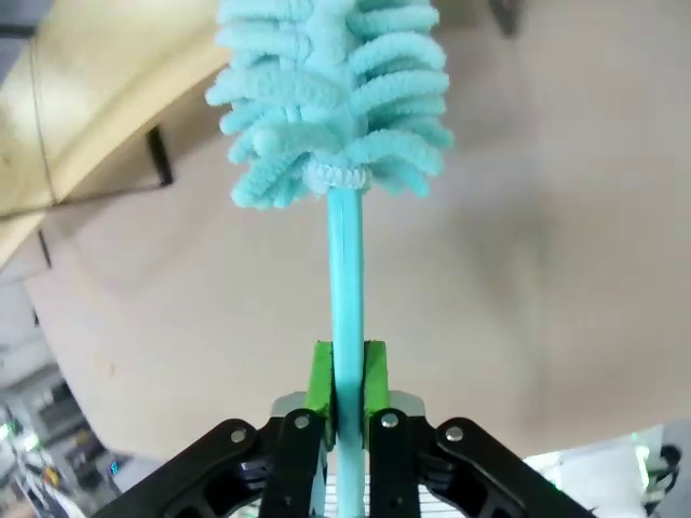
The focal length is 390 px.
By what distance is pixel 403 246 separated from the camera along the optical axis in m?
0.360

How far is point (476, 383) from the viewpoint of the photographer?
37.3cm

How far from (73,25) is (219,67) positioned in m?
0.193

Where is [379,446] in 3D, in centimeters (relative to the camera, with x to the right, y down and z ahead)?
(0.9, 4.6, 9.2)

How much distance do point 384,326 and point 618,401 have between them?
27.0cm

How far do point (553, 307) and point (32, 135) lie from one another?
540mm

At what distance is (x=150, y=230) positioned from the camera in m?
0.470

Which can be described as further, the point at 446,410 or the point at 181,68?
the point at 446,410

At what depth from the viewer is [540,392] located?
35.1 centimetres

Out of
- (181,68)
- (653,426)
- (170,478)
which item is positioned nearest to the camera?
(170,478)

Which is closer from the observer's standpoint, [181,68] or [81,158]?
[181,68]

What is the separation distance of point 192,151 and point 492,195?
32.5 centimetres

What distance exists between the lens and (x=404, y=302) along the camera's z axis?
37.6cm

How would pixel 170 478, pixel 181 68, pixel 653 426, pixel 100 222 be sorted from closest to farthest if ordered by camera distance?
pixel 170 478
pixel 181 68
pixel 653 426
pixel 100 222

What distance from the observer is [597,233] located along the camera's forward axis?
0.958 ft

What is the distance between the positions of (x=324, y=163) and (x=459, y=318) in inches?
11.59

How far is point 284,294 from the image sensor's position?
42.1 cm

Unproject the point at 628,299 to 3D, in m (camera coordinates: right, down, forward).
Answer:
(0.264, 0.031, 0.295)

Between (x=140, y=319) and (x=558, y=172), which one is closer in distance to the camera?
(x=558, y=172)

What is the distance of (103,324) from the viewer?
22.77 inches

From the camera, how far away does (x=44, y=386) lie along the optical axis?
61.41 inches

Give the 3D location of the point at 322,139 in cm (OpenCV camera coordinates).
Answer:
(-0.6, -3.2, 9.5)

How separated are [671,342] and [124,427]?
905 mm
